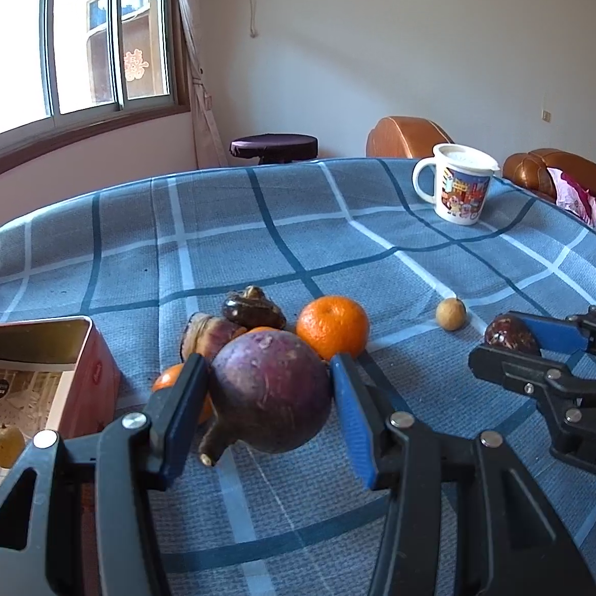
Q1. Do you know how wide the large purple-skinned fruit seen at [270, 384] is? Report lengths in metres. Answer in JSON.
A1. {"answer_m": 0.044}

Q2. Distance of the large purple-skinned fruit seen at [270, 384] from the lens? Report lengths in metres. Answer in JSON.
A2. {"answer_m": 0.102}

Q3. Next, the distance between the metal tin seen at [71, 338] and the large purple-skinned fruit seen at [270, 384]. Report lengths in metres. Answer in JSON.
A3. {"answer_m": 0.157}

